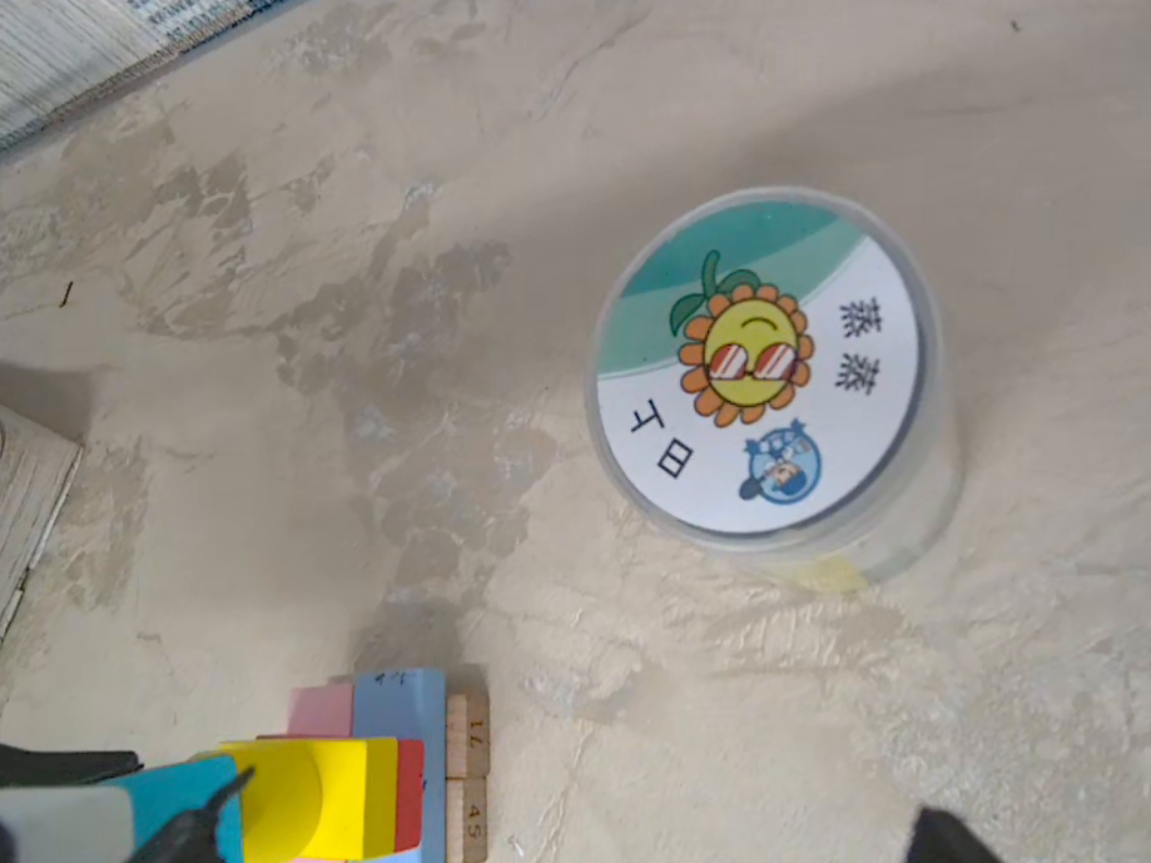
7 inches of clearance, enough for the printed lid? Reply YES or NO. Answer: YES
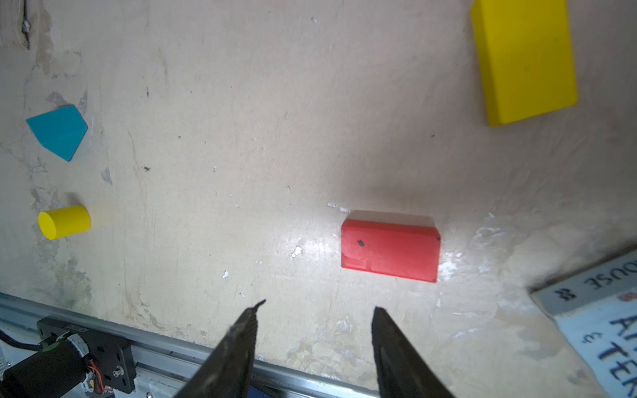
2 inches of clearance, enough for the red block @ <388, 249>? Reply YES or NO. Answer: YES
